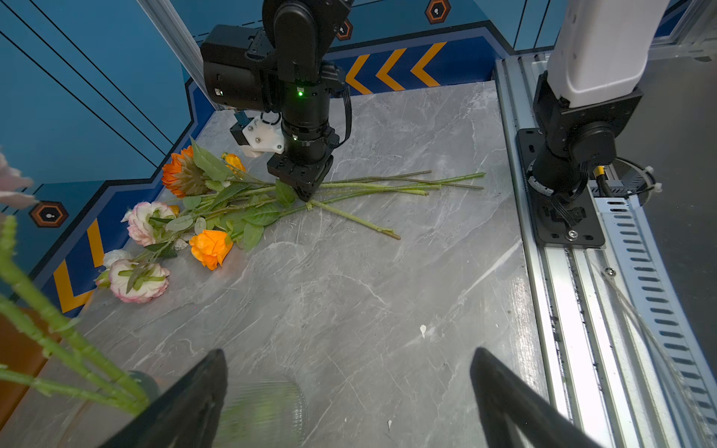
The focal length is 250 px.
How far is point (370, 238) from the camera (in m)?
0.389
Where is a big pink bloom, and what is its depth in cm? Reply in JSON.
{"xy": [138, 217], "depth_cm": 41.6}
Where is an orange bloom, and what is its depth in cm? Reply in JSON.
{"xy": [210, 248], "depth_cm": 40.5}
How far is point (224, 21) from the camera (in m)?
0.586
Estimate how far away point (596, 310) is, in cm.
27.9
